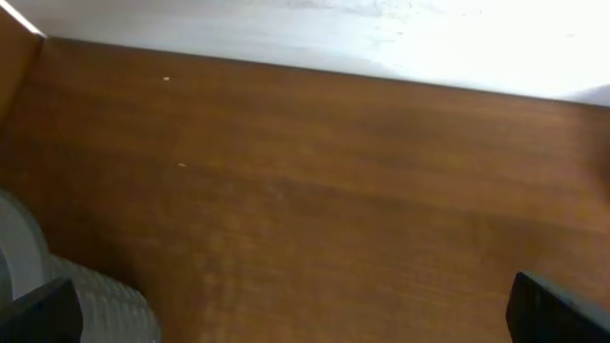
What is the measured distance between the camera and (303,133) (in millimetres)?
535

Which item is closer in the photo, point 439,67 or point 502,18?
point 502,18

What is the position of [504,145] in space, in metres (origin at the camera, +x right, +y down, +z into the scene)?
(0.231, -0.031, 0.505)

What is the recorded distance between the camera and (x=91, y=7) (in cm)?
53.8

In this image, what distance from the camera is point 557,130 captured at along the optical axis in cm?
50.5

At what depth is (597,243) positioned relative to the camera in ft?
1.512

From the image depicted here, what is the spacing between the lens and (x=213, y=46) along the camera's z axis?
0.563 meters

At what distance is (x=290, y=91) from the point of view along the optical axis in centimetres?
55.6

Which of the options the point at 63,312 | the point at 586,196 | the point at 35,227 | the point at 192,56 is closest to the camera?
the point at 63,312

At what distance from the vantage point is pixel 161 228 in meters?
0.512

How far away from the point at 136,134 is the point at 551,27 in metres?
0.486

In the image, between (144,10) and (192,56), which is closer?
(144,10)

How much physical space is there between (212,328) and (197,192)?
15.5 centimetres

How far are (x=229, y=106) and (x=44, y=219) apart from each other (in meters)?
0.266

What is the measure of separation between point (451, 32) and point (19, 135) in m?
0.561

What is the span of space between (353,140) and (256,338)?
246mm

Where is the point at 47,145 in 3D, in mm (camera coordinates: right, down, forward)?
(-341, -35, 566)

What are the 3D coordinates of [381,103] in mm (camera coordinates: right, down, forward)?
(94, -84, 538)

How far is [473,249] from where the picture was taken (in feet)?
1.545

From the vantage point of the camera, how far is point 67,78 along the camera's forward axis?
1.963ft

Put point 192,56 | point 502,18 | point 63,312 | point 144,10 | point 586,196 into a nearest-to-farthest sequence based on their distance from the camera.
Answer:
point 63,312
point 502,18
point 586,196
point 144,10
point 192,56

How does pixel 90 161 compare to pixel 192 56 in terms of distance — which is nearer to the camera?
pixel 90 161

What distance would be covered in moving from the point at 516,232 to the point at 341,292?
199 mm
